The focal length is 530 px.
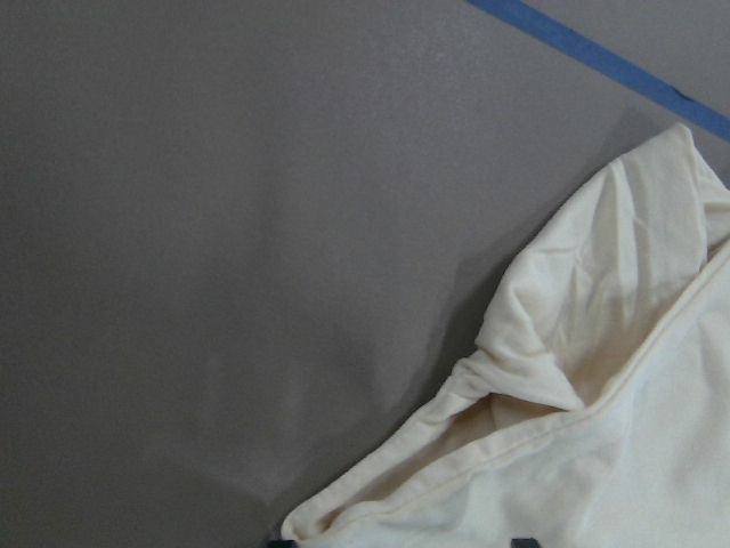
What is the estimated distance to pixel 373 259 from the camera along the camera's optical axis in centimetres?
16.5

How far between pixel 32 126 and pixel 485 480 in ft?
0.522

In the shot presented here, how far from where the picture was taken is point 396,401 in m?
0.169

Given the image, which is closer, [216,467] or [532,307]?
[216,467]

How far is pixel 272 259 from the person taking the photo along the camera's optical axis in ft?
0.501

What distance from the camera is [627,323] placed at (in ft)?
0.626

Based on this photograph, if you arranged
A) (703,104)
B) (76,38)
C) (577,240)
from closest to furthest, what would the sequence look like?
(76,38), (577,240), (703,104)

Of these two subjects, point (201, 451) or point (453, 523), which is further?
point (453, 523)

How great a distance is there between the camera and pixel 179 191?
142 millimetres

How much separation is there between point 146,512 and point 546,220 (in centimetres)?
15.7

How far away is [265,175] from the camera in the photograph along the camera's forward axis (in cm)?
15.1

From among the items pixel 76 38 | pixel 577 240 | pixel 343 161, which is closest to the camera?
pixel 76 38

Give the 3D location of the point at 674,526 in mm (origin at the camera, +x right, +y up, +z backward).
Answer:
(124, -101, -212)

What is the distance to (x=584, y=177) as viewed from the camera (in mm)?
198

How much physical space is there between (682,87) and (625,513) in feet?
0.563

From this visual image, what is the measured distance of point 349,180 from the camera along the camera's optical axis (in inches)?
6.36

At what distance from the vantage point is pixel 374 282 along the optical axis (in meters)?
0.165

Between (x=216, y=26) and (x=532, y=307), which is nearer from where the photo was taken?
(x=216, y=26)

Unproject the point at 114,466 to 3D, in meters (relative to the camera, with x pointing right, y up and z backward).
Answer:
(-0.065, -0.049, -0.137)

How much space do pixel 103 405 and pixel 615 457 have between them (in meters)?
0.160

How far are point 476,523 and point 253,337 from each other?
9.4 cm

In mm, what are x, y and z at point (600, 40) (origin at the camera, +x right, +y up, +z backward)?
(89, 89, -200)

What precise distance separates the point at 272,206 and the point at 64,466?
3.38 inches
